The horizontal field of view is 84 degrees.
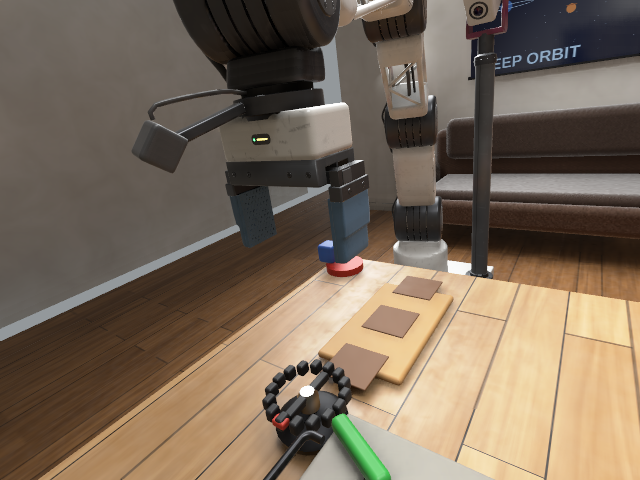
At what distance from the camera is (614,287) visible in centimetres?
228.7

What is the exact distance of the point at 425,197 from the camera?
3.658 ft

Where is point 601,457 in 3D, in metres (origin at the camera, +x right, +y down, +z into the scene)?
(0.327, 0.253, 0.416)

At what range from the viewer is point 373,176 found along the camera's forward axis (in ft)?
14.43

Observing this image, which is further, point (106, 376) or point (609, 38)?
point (609, 38)

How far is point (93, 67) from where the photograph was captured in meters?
3.19

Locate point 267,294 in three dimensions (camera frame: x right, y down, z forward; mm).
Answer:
(-412, 428, 2808)

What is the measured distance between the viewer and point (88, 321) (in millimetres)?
2779

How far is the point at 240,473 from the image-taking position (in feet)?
1.50

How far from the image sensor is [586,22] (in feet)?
9.15

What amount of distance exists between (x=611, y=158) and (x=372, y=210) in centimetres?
236.7

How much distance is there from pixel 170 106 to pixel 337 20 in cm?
409.1

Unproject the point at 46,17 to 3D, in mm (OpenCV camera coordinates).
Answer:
(-2205, -1794, 2885)

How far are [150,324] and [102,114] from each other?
2.04m

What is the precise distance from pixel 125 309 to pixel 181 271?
2.223 feet

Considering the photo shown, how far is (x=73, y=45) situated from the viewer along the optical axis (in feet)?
10.02

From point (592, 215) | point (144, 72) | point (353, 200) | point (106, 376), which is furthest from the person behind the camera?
point (144, 72)

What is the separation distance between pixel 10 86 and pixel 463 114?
3898 millimetres

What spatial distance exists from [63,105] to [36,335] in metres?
1.89

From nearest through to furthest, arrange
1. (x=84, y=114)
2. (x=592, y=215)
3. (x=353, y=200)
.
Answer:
1. (x=353, y=200)
2. (x=592, y=215)
3. (x=84, y=114)

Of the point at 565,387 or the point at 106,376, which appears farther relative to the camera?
the point at 106,376

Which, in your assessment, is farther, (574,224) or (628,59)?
(628,59)

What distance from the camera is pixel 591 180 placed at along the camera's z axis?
9.077 feet
